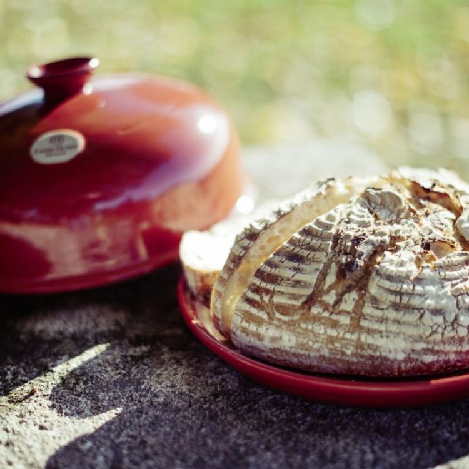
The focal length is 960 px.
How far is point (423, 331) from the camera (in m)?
0.576
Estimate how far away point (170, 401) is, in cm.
62.7
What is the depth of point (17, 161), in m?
0.713
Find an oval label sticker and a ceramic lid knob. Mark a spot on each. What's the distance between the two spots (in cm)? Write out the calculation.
Oval label sticker: at (57, 146), depth ≈ 71.6 cm
Ceramic lid knob: at (63, 77), depth ≈ 74.7 cm
Difference across the image ≈ 5.7 cm
Depth difference = 74.7 - 71.6 = 3.1 cm
Straight-line distance = √(difference across the image² + depth difference²) = √(5.7² + 3.1²) = 6.5 cm
